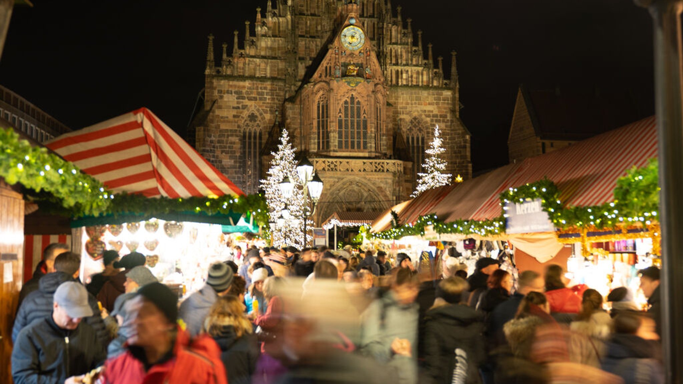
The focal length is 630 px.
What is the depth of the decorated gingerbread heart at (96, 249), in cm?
843.0
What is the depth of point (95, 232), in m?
8.488
